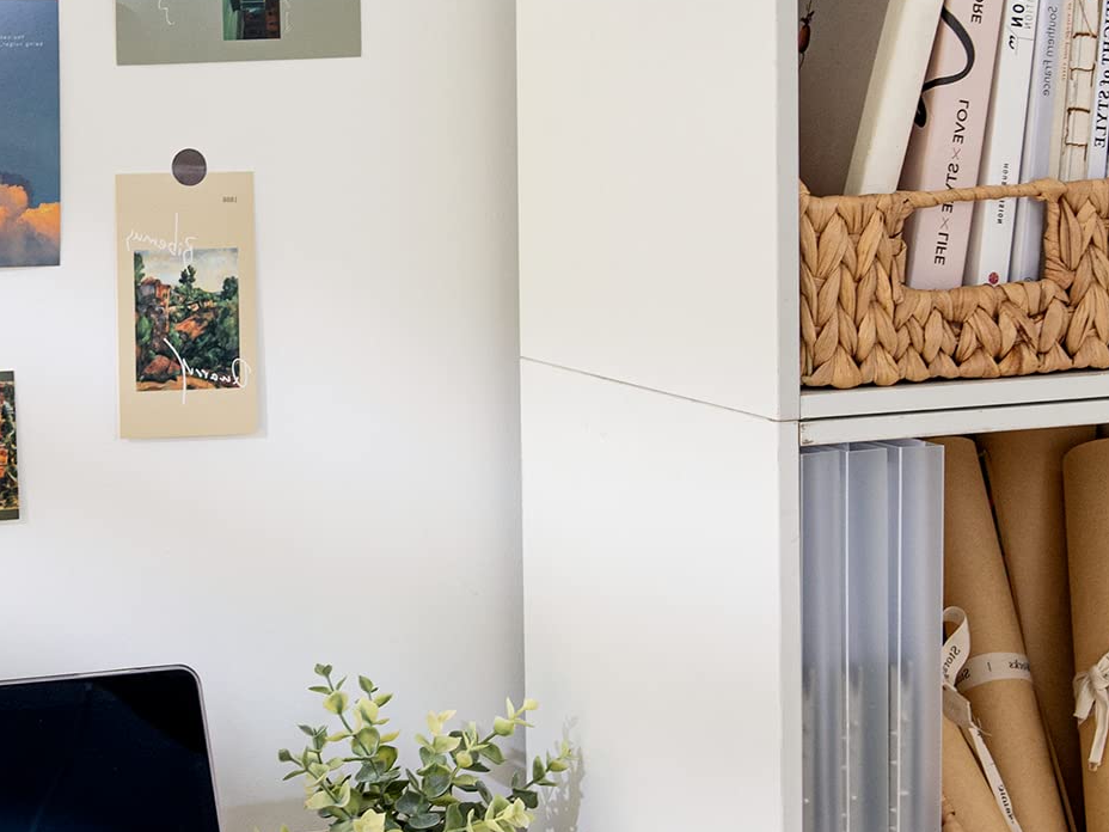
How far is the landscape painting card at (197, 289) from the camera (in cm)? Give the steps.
Endpoints: (170, 175), (175, 437)
Physical size ≈ 16.3 cm
Size in the image = √((175 - 170)² + (437 - 175)²) = 262 px
Focal length ≈ 2420 px
Distance from the camera = focal length × physical size / size in the image = 2420 × 16.3 / 262 = 150.6 cm
